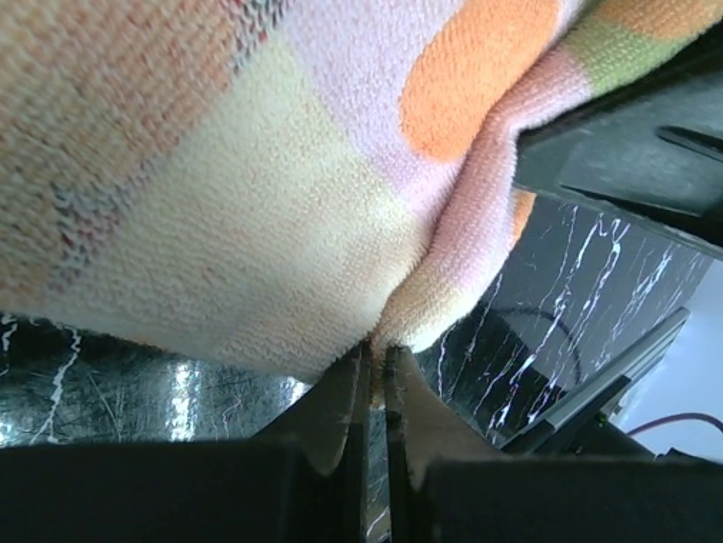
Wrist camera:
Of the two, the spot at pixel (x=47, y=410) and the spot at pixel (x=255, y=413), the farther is the spot at pixel (x=255, y=413).
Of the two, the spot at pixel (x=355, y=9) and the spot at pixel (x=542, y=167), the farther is the spot at pixel (x=542, y=167).
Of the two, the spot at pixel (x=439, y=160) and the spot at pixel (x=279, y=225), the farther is the spot at pixel (x=439, y=160).
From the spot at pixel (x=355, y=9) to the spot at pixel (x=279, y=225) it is 38 millimeters.
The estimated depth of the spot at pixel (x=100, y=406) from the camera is 109 millimeters.
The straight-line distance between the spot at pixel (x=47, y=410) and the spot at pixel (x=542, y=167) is 117 millimeters.
